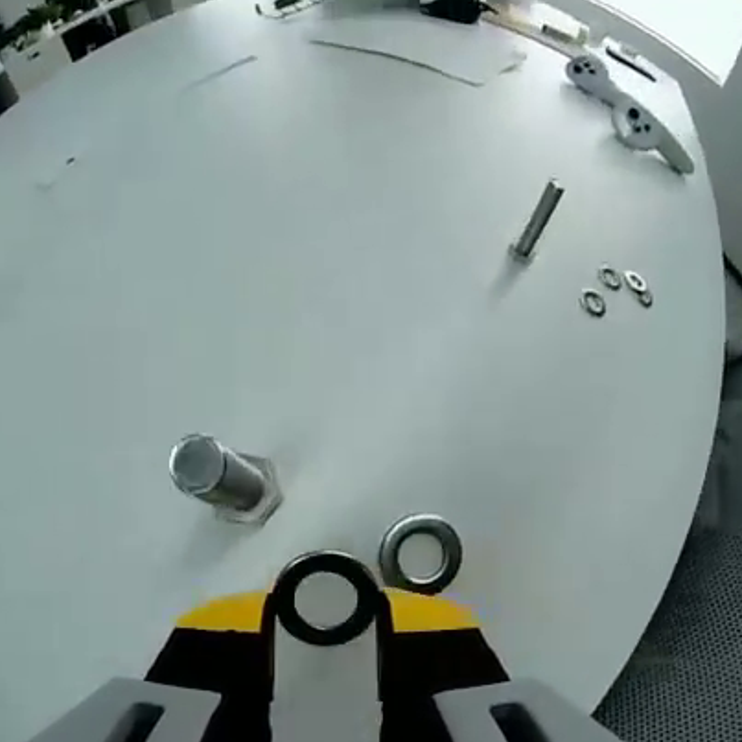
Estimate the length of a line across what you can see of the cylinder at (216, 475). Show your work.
Actual span ≈ 1.7 cm
Edge pixels: (204, 500), (229, 450)
Span in pixels = √((229 − 204)² + (500 − 450)²) = 56 px
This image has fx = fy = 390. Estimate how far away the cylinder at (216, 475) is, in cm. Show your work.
Depth = focal length × actual span ÷ span in pixels = 390 × 1.7 ÷ 56 = 11.8 cm
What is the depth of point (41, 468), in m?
0.181
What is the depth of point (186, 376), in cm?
19.1
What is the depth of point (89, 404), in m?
0.190
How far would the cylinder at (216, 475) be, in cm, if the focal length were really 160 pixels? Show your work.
Depth = focal length × actual span ÷ span in pixels = 160 × 1.7 ÷ 56 = 4.9 cm
